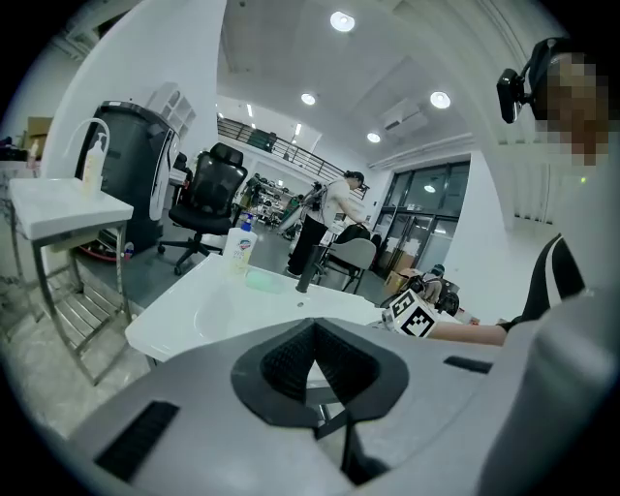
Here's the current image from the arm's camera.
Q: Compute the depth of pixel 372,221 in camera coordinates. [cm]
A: 588.1 cm.
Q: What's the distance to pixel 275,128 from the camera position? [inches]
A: 204.6 in.
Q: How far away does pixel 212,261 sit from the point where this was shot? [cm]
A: 44.0 cm.
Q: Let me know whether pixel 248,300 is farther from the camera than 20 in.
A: No.
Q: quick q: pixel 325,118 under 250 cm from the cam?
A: No.
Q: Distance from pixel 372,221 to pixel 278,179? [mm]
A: 4279 mm.
